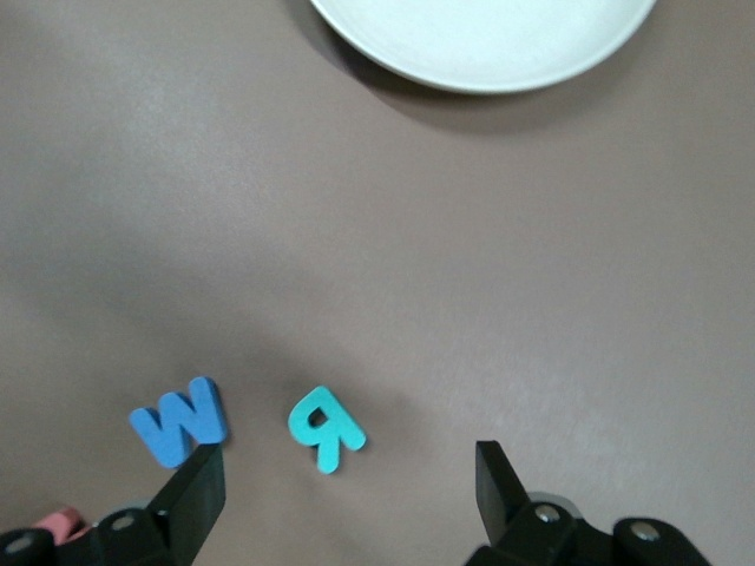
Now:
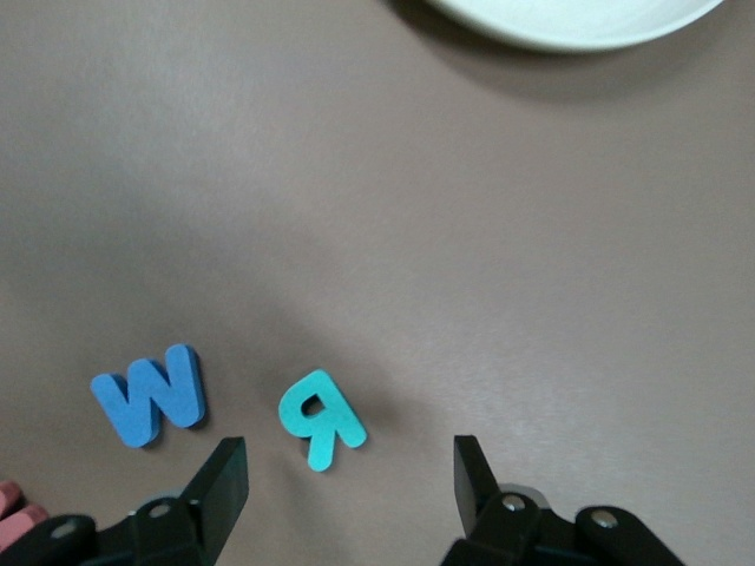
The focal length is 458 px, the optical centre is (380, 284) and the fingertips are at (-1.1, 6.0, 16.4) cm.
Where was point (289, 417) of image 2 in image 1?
[298, 429]
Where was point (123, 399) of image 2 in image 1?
[157, 428]
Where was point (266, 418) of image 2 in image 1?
[279, 432]
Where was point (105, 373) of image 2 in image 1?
[140, 407]
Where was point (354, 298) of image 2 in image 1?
[344, 322]
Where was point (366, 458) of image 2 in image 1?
[369, 458]
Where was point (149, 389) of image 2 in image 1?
[178, 417]
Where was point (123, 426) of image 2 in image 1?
[159, 451]
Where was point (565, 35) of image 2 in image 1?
[500, 80]
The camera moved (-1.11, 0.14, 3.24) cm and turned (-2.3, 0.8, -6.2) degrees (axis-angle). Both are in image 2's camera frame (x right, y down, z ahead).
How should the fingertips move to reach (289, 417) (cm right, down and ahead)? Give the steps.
Match in image 1: (298, 429)
Lens distortion: small
Corrected for the turn = (298, 429) rotated by (2.3, -0.8, 6.2) degrees = (278, 400)
Disparity in y = 400 - 417 = -17 px
Pixels from centre = 400 - 284 = 116 px
Depth = (focal length × move down - pixels from centre × move ahead) / disparity = (458 × 0.14 - 116 × 3.24) / (-17) = (64.12 - 375.84) / (-17) = -311.72 / (-17) = 18.3 cm
Right of the camera = (x - centre x) × depth / focal length = (289 - 380) × 18.3 / 458 = -3.6 cm
Down from the camera = (y - centre y) × depth / focal length = (417 - 284) × 18.3 / 458 = 5.3 cm
Offset = (right, down, depth) - fingertips = (-3.6, 5.3, 18.3) - (-1.1, 6.0, 16.4) = (-2.5, -0.7, 1.9) cm
If I closed now, would that point be between the fingertips? no
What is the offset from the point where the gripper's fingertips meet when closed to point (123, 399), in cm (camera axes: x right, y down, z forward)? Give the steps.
Match in image 1: (157, 428)
Lens distortion: small
Corrected for the turn = (157, 428) rotated by (2.3, -0.8, 6.2) degrees = (138, 384)
Disparity in x = 138 - 123 = 15 px
Pixels from centre = 138 - 380 = -242 px
Depth = (focal length × move right - pixels from centre × move ahead) / disparity = (458 × (-1.11) - (-242) × 3.24) / 15 = (-508.38 - (-784.08)) / 15 = 275.7 / 15 = 18.4 cm
Right of the camera = (x - centre x) × depth / focal length = (123 - 380) × 18.4 / 458 = -10.3 cm
Down from the camera = (y - centre y) × depth / focal length = (399 - 284) × 18.4 / 458 = 4.6 cm
Offset = (right, down, depth) - fingertips = (-10.3, 4.6, 18.4) - (-1.1, 6.0, 16.4) = (-9.2, -1.4, 2.0) cm
If I closed now, would that point be between the fingertips? no
